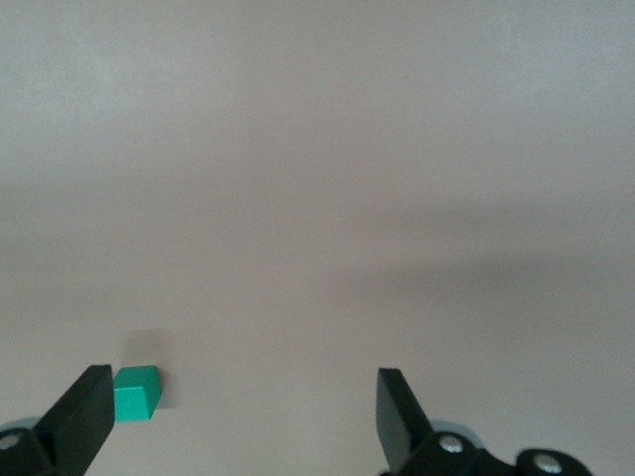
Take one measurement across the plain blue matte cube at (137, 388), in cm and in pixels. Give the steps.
Physical size ≈ 6.4 cm
Opposite edges: (137, 367), (137, 419)
Apparent size = 419 - 367 = 52 px
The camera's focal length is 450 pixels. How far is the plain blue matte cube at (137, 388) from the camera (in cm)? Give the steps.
Distance = focal length · physical size / apparent size = 450 · 6.4 / 52 = 55.4 cm
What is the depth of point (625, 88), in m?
0.513
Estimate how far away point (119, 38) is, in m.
0.510
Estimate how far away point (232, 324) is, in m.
0.585
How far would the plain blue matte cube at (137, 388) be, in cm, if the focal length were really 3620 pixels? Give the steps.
Distance = focal length · physical size / apparent size = 3620 · 6.4 / 52 = 445.5 cm
